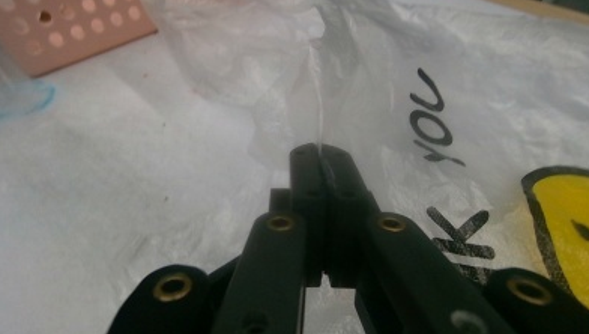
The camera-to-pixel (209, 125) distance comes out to 20.5 cm.
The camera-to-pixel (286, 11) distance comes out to 28.5 cm.
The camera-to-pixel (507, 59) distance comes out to 25.6 cm.
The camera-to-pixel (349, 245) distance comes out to 7.9 cm.
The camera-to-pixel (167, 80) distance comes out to 23.4 cm.
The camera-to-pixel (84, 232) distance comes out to 15.6 cm.
